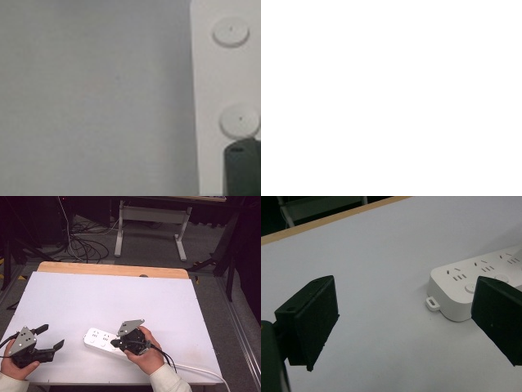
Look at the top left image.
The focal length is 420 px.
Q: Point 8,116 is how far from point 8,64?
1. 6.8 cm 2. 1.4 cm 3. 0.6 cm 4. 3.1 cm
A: 4. 3.1 cm
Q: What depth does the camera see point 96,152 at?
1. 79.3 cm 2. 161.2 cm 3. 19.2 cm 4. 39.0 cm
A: 3. 19.2 cm
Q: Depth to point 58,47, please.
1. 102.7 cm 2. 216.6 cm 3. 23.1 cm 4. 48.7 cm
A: 3. 23.1 cm
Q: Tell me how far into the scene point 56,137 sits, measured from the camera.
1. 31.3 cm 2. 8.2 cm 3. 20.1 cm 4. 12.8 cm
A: 3. 20.1 cm
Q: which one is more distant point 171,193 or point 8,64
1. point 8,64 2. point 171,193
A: 1. point 8,64
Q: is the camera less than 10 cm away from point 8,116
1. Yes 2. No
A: 2. No
